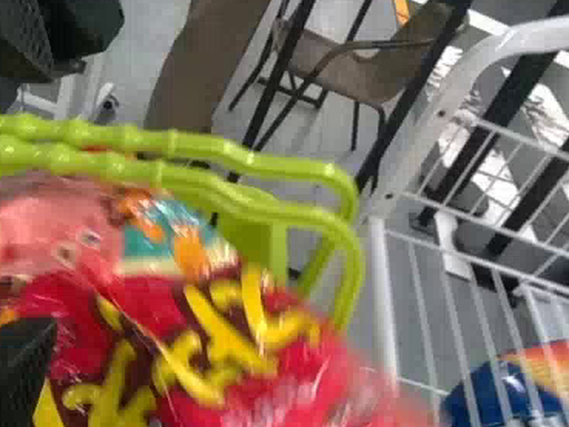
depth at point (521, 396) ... 43.4 cm
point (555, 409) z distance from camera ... 42.1 cm
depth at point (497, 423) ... 43.0 cm
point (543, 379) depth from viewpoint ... 44.0 cm
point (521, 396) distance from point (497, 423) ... 2.6 cm
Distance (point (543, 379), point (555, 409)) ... 2.4 cm
